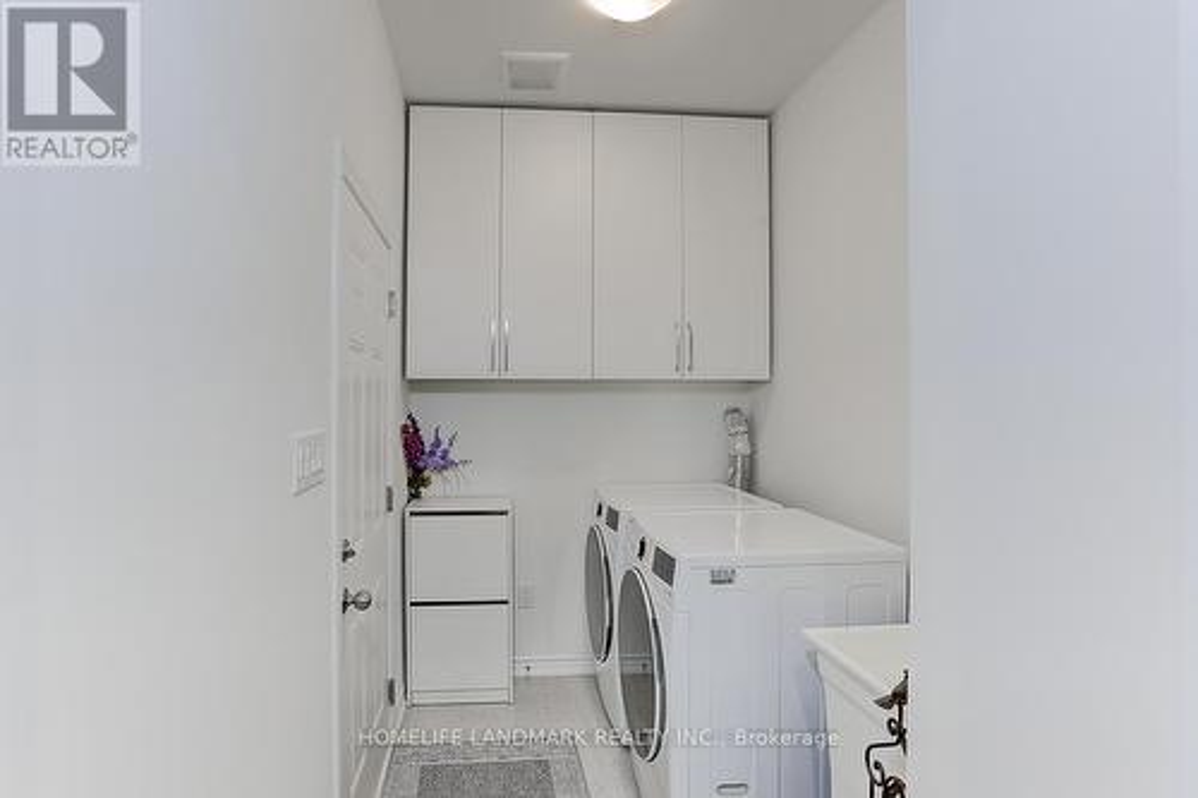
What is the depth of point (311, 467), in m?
1.588
